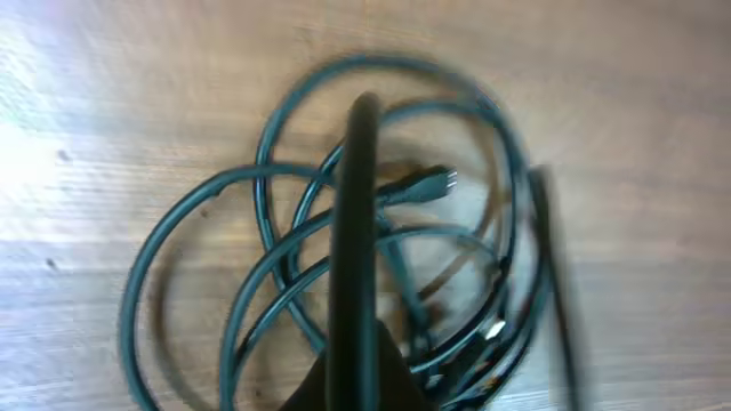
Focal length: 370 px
Q: What's the camera depth reading for the metal-tipped plug at (431,182)?
A: approx. 17 cm
Q: Give me the depth of the surface at (562,160).
A: approx. 21 cm
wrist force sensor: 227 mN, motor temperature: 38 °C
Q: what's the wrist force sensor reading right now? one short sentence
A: the wrist force sensor reads 227 mN.
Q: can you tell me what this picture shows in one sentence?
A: a dark teal cable lies loosely coiled on a brown, wood-like surface, with a blurry dark rod-like shape close up in front of it.
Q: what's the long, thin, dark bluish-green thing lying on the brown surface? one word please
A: cable
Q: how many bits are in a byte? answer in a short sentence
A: there are eight bits in a byte.
Q: distance the metal-tipped plug at (431,182) and the surface at (438,119)
A: approx. 3 cm
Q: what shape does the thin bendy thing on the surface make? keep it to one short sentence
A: it makes loose, overlapping round loops.
